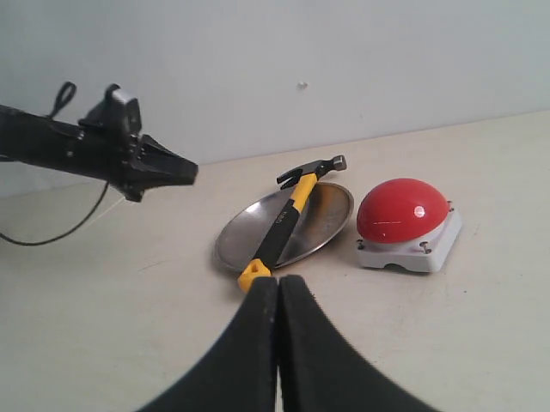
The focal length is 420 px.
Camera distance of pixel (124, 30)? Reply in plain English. It's 88.2 centimetres away.
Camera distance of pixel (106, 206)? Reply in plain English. It's 103.8 centimetres away.
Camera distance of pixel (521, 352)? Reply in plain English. It's 30.9 centimetres away.
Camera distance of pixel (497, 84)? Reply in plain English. It's 60.9 centimetres away.
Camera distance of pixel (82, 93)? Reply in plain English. It's 106.8 centimetres away.
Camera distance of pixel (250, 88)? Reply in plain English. It's 82.4 centimetres away.
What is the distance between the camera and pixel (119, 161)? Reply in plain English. 44.9 centimetres.
